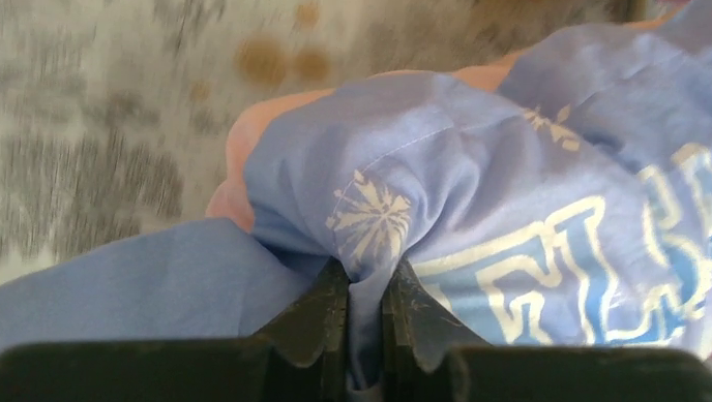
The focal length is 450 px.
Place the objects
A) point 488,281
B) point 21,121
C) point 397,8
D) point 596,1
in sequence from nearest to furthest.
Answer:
point 488,281
point 21,121
point 397,8
point 596,1

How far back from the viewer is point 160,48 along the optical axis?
315 mm

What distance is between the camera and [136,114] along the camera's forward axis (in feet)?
1.03

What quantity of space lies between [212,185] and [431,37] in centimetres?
24.3

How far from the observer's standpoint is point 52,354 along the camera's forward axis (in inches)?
1.34

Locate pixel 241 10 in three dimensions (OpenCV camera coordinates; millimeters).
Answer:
(-85, -142, 337)

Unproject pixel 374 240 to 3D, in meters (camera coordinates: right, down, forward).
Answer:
(0.005, 0.011, 0.119)

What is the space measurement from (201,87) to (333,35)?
0.385 ft

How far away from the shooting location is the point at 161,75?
31.7cm

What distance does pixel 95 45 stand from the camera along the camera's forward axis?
0.30 m

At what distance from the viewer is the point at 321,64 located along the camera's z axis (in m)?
0.37

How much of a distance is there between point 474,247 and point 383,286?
2.14 inches

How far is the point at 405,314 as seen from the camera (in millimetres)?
90

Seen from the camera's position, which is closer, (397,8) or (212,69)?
(212,69)

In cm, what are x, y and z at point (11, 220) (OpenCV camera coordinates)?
(-21.5, 1.2, 28.7)

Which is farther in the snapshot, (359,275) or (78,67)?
(78,67)

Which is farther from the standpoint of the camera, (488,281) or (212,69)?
(212,69)

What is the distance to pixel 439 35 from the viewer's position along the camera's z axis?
426mm

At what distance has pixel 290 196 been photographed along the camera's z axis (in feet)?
0.44

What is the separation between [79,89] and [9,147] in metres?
0.05

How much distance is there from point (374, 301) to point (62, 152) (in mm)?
278

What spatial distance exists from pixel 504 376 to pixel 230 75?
1.122 feet

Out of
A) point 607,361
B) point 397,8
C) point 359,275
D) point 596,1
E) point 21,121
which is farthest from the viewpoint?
point 596,1
